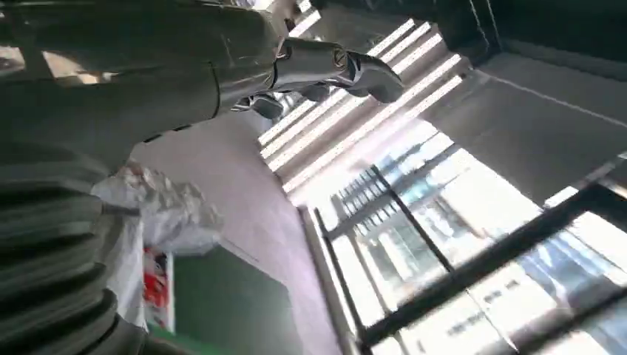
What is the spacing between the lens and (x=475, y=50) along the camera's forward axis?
2.827 m

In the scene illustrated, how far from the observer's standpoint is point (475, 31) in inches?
111.40
